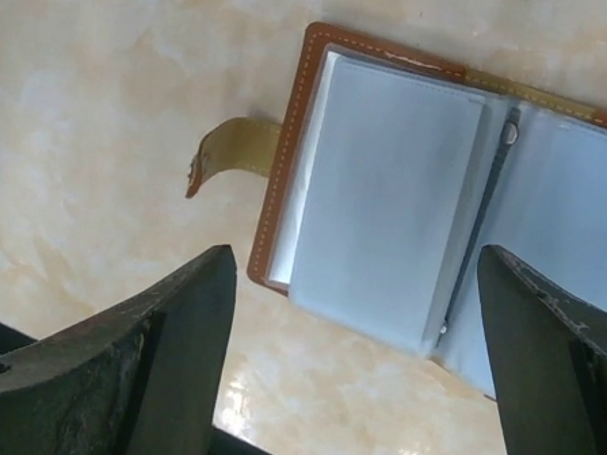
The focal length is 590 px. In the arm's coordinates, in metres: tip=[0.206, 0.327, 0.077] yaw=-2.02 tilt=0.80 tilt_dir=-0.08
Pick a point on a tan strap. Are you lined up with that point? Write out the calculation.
Tan strap: at (237, 145)
Going straight down, the gripper lands at: (411, 217)
Offset right in the image ≈ -0.069 m
Offset up in the image ≈ 0.022 m
Image right, in the arm's axes = (cos(yaw), sin(yaw)) = (cos(-2.02), sin(-2.02)) = (-0.434, -0.901)
Image up, in the arm's axes = (-sin(yaw), cos(yaw)) = (0.901, -0.434)
Move = offset right × image right + offset up × image up = -0.069 × (-0.434, -0.901) + 0.022 × (0.901, -0.434) = (0.050, 0.053) m
Target = tip + move = (0.206, 0.327) + (0.050, 0.053) = (0.256, 0.380) m
Distance to move = √(0.050² + 0.053²) = 0.073 m
Lined up (within 0.02 m)? 0.073 ≥ 0.02, so no
